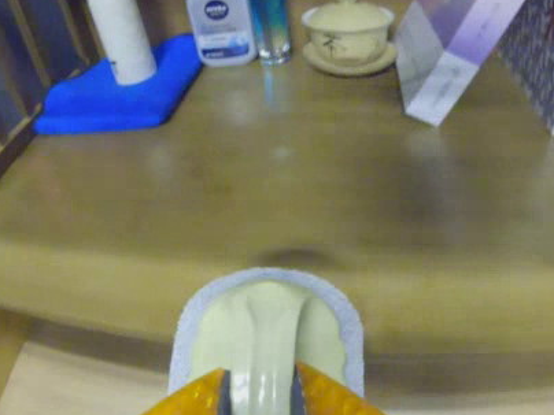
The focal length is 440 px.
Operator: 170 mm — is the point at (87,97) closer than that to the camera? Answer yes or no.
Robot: No
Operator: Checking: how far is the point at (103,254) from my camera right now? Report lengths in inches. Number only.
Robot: 9.9
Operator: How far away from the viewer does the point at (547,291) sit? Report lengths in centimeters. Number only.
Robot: 19.7
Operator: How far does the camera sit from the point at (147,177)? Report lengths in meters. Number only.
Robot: 0.302
